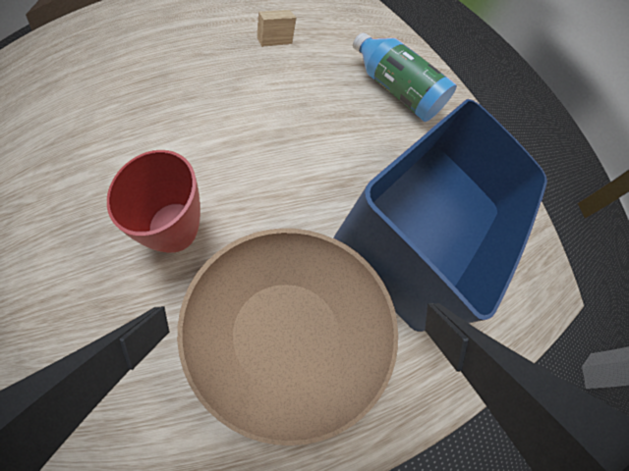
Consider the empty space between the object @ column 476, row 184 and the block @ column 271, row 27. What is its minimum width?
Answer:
0.257 m
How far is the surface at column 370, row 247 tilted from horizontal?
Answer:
90°
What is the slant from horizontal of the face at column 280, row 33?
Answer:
90°
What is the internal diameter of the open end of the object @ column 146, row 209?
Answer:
0.063 m
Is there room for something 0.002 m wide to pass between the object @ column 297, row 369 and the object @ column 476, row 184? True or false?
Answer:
true
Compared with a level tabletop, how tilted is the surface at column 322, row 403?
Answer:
45°
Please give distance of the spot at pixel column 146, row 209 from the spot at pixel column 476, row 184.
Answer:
0.365 m
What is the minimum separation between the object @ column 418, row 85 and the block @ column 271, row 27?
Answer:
0.088 m
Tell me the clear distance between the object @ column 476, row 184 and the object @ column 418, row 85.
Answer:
0.032 m
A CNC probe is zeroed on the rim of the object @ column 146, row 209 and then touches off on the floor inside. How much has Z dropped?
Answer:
0.063 m
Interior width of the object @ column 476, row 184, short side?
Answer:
0.118 m
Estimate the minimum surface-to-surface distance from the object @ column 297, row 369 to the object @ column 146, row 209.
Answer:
0.025 m
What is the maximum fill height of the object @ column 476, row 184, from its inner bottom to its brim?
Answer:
0.086 m
